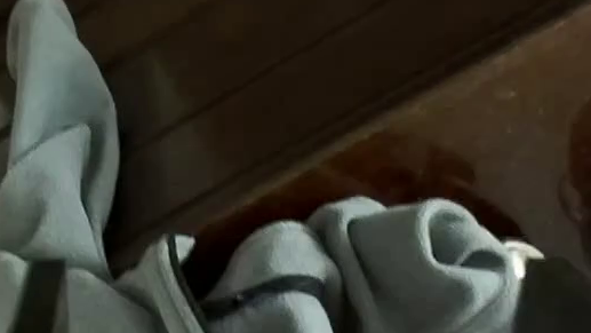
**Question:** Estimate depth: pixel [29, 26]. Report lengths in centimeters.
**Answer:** Approximately 67.2 cm.

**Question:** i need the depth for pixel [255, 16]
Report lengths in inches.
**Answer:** Approximately 26.9 in.

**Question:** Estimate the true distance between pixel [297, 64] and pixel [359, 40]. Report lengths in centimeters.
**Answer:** Approximately 4.5 cm.

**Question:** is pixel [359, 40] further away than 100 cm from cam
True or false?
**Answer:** False.

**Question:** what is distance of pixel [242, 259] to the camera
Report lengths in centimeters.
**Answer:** Approximately 44.5 cm.

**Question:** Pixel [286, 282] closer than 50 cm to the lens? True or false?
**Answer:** True.

